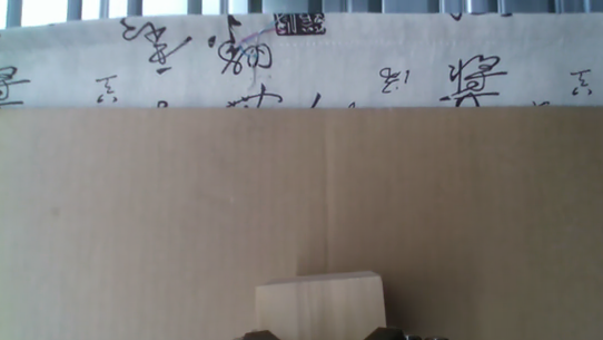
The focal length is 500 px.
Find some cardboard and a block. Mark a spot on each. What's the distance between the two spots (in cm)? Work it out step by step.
Cardboard: at (508, 207), depth ≈ 31.0 cm
Block: at (320, 311), depth ≈ 19.0 cm
Gap across the image ≈ 11.9 cm
Depth gap = 31.0 - 19.0 = 12.0 cm
Distance = √(gap across the image² + depth gap²) = √(11.9² + 12.0²) = 16.9 cm
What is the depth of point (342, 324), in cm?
18.9
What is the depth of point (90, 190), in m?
0.310
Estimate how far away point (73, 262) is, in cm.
30.4
